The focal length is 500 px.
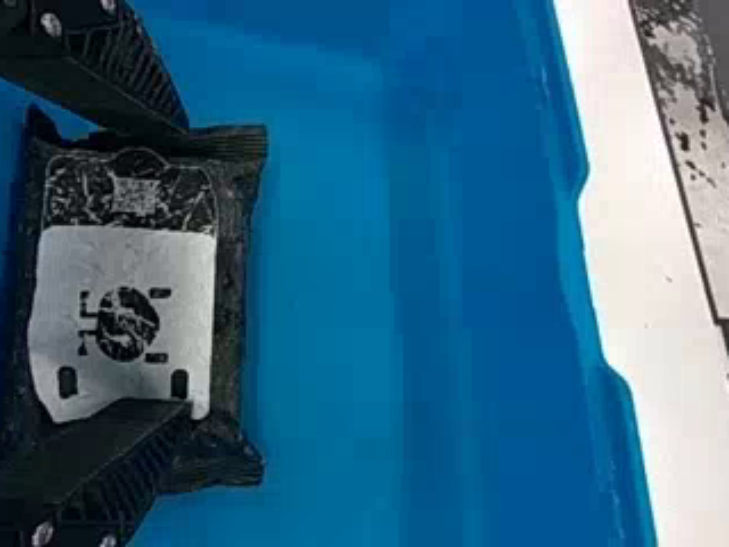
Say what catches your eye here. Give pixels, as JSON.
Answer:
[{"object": "packet", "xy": [128, 317]}]

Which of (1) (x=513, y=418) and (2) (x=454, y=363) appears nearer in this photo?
(1) (x=513, y=418)

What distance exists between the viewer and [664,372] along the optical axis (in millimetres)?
296

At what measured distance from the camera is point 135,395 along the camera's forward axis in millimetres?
167

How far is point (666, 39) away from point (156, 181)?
2.23m

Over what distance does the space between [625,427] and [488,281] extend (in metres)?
0.08

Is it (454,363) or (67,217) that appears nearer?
(67,217)

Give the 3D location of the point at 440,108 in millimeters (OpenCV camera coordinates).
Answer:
(43, -92, 274)

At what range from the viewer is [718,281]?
1539 mm

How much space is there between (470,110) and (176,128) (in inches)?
5.81

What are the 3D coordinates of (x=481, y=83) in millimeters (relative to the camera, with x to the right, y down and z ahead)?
(60, -98, 252)

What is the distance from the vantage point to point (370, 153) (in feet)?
0.86

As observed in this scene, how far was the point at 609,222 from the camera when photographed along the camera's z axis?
31.8 cm

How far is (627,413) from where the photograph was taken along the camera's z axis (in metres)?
0.18

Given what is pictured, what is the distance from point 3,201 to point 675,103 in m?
2.07

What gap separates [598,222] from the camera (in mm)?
315

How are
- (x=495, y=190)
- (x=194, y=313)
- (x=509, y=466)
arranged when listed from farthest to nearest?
1. (x=495, y=190)
2. (x=509, y=466)
3. (x=194, y=313)

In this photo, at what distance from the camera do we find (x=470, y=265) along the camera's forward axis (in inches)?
9.57
